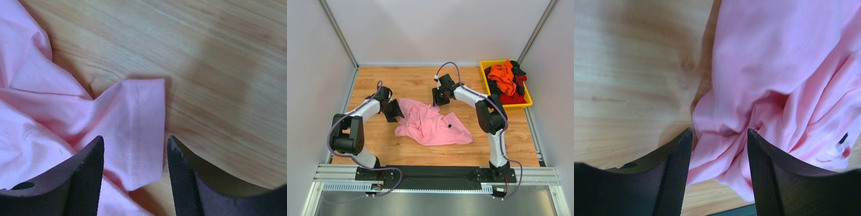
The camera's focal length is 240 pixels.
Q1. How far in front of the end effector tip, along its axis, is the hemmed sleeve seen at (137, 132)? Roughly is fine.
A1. 0.01 meters

